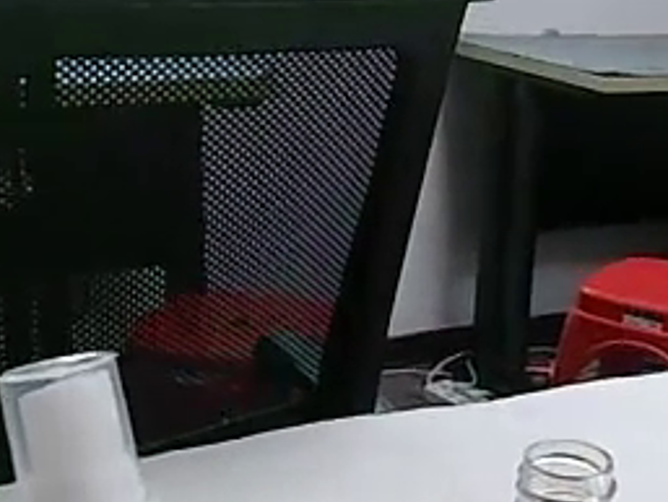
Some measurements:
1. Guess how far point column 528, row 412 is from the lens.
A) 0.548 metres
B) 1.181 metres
A
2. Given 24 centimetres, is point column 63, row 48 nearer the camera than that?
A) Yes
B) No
B
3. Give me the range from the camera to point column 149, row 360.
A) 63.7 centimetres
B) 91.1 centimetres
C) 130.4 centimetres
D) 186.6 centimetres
A
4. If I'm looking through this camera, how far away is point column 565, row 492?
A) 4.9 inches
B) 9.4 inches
B
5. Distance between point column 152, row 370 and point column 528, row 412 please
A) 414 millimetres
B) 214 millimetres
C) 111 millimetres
B
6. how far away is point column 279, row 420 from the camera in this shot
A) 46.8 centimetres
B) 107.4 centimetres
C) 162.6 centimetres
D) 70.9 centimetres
D
